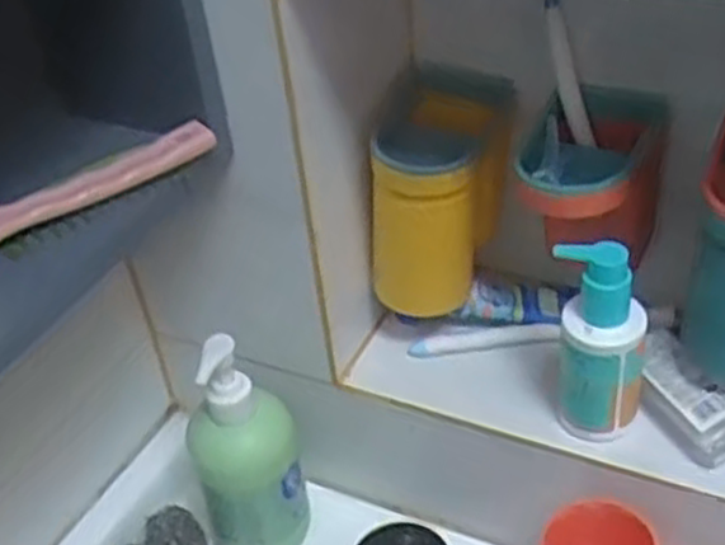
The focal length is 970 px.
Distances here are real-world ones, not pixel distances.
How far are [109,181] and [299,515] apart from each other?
0.277m

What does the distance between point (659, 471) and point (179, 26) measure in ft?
1.215

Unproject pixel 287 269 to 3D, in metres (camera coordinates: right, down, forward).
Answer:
(-0.048, -0.001, 0.622)

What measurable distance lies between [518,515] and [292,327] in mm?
211

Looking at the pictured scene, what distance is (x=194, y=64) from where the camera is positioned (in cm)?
52.8

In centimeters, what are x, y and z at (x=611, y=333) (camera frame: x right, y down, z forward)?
(14.2, 3.5, 55.2)

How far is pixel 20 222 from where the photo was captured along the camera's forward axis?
0.481 m

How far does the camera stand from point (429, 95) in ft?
2.015

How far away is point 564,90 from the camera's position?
1.889ft

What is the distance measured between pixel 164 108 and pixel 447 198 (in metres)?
0.171

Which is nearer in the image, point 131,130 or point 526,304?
point 131,130

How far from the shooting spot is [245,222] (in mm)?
601

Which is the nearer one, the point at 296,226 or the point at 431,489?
the point at 296,226

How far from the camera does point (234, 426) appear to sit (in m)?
0.624

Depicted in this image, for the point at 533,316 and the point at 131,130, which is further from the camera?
the point at 533,316

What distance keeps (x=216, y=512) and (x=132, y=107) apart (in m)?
0.272

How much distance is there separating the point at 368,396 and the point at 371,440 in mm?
45

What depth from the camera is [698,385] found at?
57.6 centimetres

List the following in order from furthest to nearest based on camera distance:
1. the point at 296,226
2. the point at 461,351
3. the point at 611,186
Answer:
the point at 461,351 > the point at 296,226 > the point at 611,186

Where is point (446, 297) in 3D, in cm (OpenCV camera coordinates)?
(5.5, 1.7, 63.7)

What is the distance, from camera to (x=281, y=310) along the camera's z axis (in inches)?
25.53

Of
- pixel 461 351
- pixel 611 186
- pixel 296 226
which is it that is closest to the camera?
pixel 611 186

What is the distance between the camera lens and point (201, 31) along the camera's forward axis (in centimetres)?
51.6
